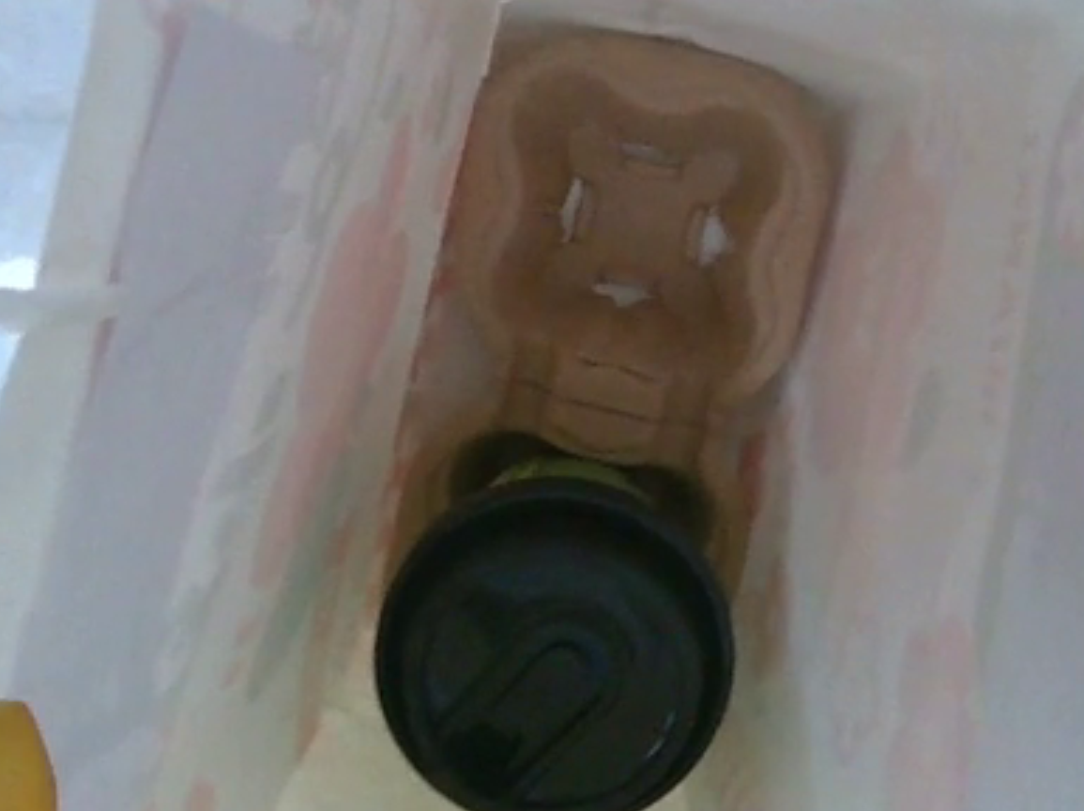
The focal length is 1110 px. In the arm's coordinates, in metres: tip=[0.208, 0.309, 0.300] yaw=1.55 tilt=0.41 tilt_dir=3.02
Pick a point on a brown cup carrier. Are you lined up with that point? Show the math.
Brown cup carrier: pixel (648, 178)
Going straight down, the gripper lands at: (571, 417)
Gap right in the picture ~ 0.025 m
Gap up in the picture ~ 0.072 m
Picture right, in the arm's axes = (cos(yaw), sin(yaw)) = (cos(1.55), sin(1.55)) = (0.021, 1.000)
Picture up, in the arm's axes = (-sin(yaw), cos(yaw)) = (-1.000, 0.021)
Move = gap right * picture right + gap up * picture up = 0.025 * (0.021, 1.000) + 0.072 * (-1.000, 0.021) = (-0.071, 0.027) m
New position = tip + move = (0.208, 0.309) + (-0.071, 0.027) = (0.137, 0.336) m
Distance to move = sqrt((-0.071)**2 + 0.027**2) = 0.076 m
Lined up (within 0.02 m)? 0.076 >= 0.02, so no
